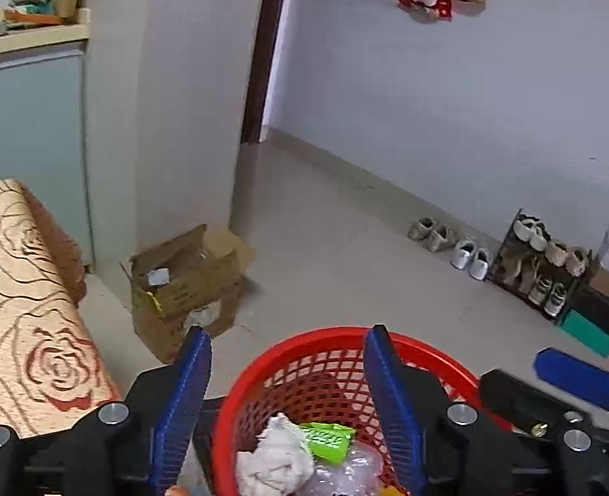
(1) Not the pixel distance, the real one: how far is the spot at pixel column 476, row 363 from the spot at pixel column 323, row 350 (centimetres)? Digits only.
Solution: 113.9
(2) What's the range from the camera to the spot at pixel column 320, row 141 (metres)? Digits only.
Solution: 2.249
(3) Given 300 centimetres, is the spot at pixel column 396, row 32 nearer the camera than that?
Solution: yes
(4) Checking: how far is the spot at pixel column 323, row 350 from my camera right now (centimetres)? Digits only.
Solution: 29.9
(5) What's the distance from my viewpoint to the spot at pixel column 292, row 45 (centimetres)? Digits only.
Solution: 210.4
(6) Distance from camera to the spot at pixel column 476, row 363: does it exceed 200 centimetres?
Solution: no
